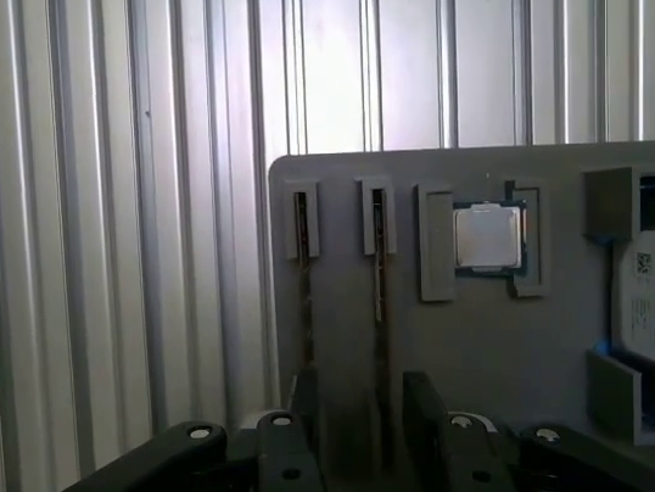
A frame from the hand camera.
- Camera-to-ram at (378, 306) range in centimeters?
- around 23.9 cm
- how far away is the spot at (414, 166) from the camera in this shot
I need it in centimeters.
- around 23.8 cm
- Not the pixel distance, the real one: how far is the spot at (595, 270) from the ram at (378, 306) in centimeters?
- around 11.3 cm
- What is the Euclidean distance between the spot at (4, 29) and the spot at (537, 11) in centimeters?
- around 27.0 cm
